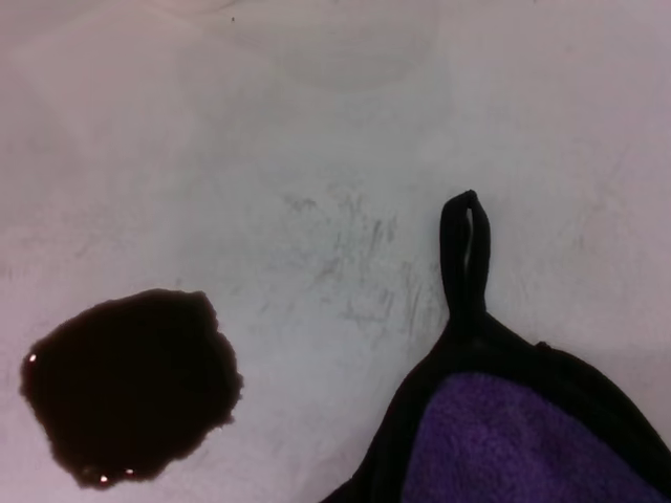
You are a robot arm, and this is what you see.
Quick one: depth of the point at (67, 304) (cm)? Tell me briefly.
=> The point at (67, 304) is at a depth of 21.3 centimeters.
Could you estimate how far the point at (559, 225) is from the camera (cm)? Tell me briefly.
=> The camera sees the point at (559, 225) at a depth of 23.2 centimeters.
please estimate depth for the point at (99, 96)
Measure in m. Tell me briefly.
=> The camera is separated from the point at (99, 96) by 0.242 meters.
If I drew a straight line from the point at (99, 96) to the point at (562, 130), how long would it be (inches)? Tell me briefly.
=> The real-world distance between the point at (99, 96) and the point at (562, 130) is approximately 7.0 inches.
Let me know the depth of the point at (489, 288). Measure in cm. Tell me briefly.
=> The distance from the camera to the point at (489, 288) is 22.2 centimeters.
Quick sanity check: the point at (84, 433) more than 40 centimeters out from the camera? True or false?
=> False
